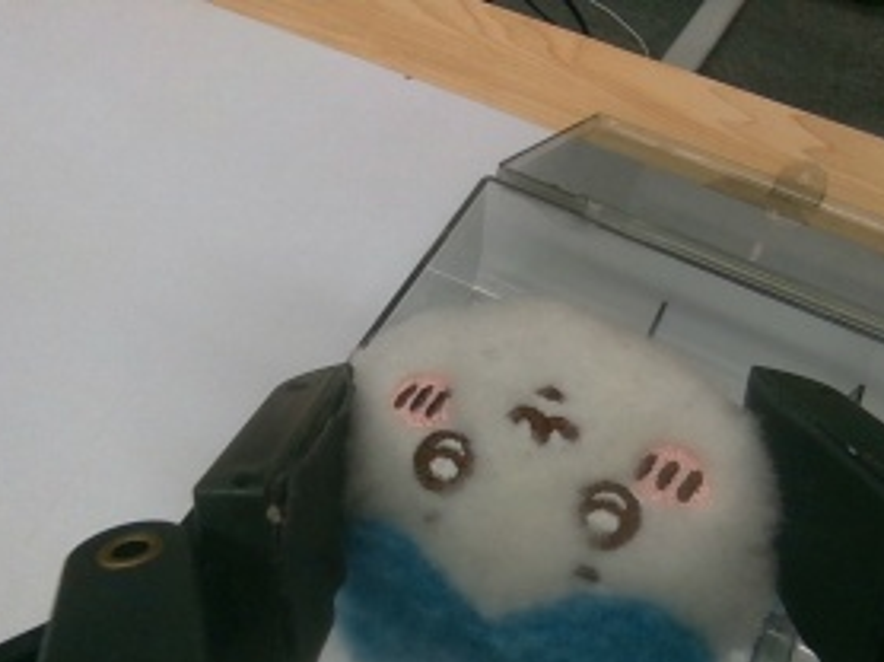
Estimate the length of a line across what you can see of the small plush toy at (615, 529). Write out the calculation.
Physical size: about 4.7 cm
Edge pixels: (350, 512), (769, 539)
Size in the image = sqrt((769 - 350)^2 + (539 - 512)^2) = 420 px
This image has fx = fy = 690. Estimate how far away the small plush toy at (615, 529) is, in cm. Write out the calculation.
Distance from the camera = focal length * physical size / size in the image = 690 * 4.7 / 420 = 7.7 cm
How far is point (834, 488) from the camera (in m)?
0.073
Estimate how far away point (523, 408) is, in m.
0.074
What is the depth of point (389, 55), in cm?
33.4
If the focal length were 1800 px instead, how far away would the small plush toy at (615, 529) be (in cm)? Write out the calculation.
Distance from the camera = focal length * physical size / size in the image = 1800 * 4.7 / 420 = 20.1 cm
